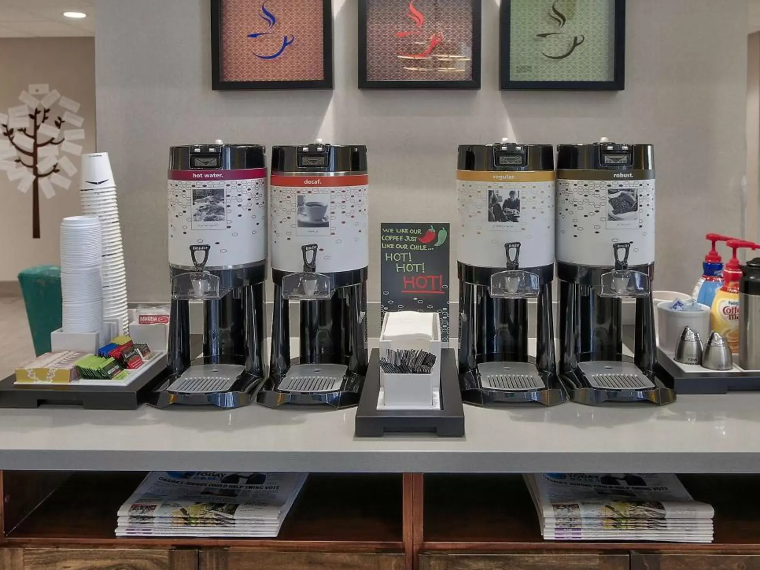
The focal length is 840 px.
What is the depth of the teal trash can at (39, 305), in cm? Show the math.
Edges: (30, 267), (49, 351)
True span ≈ 37.1 cm
Span in pixels = √((49 - 30)² + (351 - 267)²) = 86 px
Depth = focal length · true span / span in pixels = 840 · 37.1 / 86 = 362.4 cm
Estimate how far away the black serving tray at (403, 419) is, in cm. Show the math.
Edges: (356, 410), (463, 410)
True span ≈ 20.2 cm
Span in pixels = 463 - 356 = 107 px
Depth = focal length · true span / span in pixels = 840 · 20.2 / 107 = 158.6 cm
